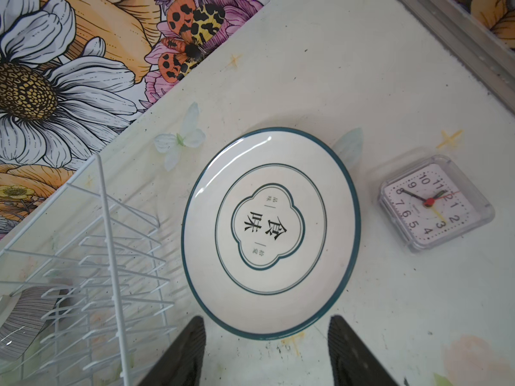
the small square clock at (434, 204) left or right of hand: Right
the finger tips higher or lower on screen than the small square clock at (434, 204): Lower
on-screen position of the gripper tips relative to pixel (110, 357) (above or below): Above
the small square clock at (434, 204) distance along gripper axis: 4 in
